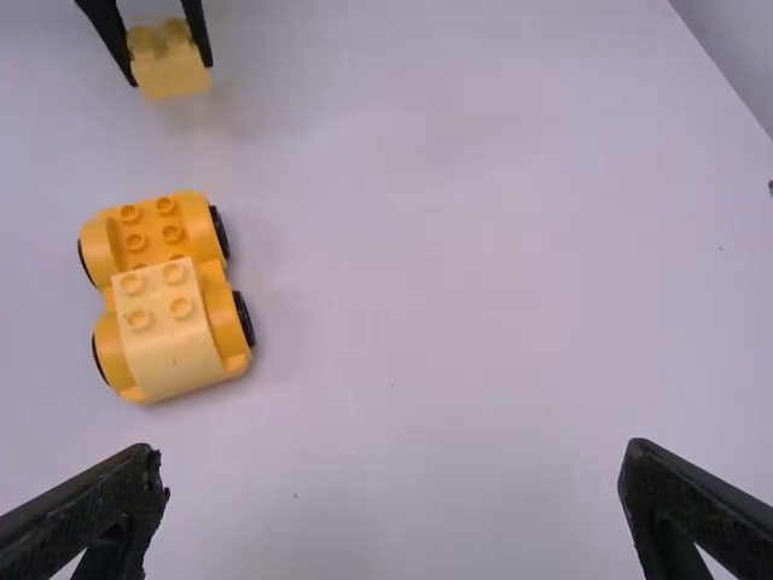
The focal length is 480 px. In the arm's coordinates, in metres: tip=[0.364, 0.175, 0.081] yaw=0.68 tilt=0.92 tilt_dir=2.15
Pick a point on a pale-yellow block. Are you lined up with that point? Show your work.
Pale-yellow block: pixel (173, 357)
Where the gripper would land if it went straight down: (354, 500)
Error right in the image ≈ -0.075 m
Error up in the image ≈ 0.049 m
Image right, in the arm's axes = (cos(yaw), sin(yaw)) = (cos(0.68), sin(0.68)) = (0.778, 0.629)
Image up, in the arm's axes = (-sin(yaw), cos(yaw)) = (-0.629, 0.778)
Move = error right × image right + error up × image up = -0.075 × (0.778, 0.629) + 0.049 × (-0.629, 0.778) = (-0.089, -0.009) m
Goal = tip + move = (0.364, 0.175) + (-0.089, -0.009) = (0.275, 0.166) m
Length of the move = √((-0.089)² + (-0.009)²) = 0.089 m
Lined up (within 0.02 m)? 0.089 ≥ 0.02, so no
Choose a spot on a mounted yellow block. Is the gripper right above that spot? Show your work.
Mounted yellow block: pixel (167, 67)
Where the gripper would land if it went straight down: (354, 500)
Error right in the image ≈ -0.099 m
Error up in the image ≈ 0.187 m
Image right, in the arm's axes = (cos(yaw), sin(yaw)) = (cos(0.68), sin(0.68)) = (0.778, 0.629)
Image up, in the arm's axes = (-sin(yaw), cos(yaw)) = (-0.629, 0.778)
Move = error right × image right + error up × image up = -0.099 × (0.778, 0.629) + 0.187 × (-0.629, 0.778) = (-0.195, 0.083) m
Goal = tip + move = (0.364, 0.175) + (-0.195, 0.083) = (0.169, 0.258) m
Length of the move = √((-0.195)² + 0.083²) = 0.212 m
Lined up (within 0.02 m)? 0.212 ≥ 0.02, so no
